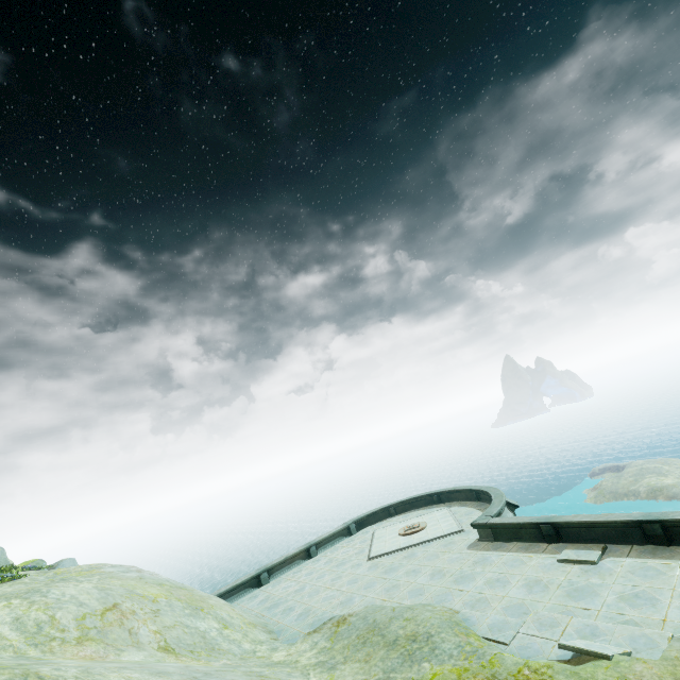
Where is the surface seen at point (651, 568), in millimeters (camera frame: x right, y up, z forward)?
(9838, -7224, 10727)

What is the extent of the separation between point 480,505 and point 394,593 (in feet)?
35.3

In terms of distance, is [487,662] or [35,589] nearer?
[487,662]

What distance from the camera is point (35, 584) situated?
1309 centimetres

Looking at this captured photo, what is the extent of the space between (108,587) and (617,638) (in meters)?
16.7

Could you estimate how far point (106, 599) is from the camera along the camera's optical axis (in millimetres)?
11844

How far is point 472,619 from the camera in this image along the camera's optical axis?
10.9 metres

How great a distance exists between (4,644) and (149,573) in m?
8.28

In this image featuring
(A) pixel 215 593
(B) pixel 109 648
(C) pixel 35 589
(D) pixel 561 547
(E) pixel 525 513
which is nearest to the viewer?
(B) pixel 109 648

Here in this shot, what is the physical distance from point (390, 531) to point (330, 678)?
1458cm

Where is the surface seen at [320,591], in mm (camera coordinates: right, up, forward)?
(-1008, -12887, 17438)

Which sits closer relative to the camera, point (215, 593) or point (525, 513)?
point (215, 593)

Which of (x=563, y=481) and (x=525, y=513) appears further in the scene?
(x=563, y=481)

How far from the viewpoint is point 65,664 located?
295 inches

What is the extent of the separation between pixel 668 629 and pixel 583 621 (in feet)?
5.93

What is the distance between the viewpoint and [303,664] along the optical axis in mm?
10664

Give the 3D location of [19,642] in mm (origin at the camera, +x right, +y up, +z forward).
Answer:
(-8546, -8064, 9070)

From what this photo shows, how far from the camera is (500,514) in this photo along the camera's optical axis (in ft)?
60.0

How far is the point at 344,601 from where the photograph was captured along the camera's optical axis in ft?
50.5

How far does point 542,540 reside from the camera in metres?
14.8

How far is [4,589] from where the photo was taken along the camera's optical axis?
12609mm

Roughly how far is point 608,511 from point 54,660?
54.2m

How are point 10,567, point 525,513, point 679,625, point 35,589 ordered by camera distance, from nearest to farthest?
point 679,625 → point 35,589 → point 10,567 → point 525,513
